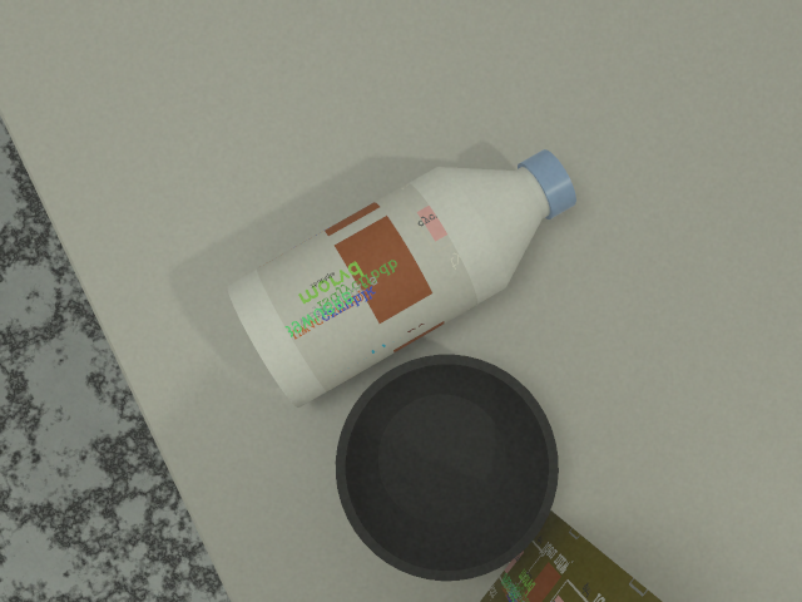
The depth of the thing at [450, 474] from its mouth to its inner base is 0.031m.
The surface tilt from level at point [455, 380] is 53°.
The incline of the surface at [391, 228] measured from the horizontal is 26°.
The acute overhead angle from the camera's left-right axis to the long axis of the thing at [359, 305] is 30°.
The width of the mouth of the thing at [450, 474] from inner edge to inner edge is 0.091m.
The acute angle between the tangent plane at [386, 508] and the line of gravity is 43°.
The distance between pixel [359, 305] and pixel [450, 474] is 0.105m.
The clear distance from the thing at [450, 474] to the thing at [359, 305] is 0.006m.
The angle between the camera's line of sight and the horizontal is 85°.
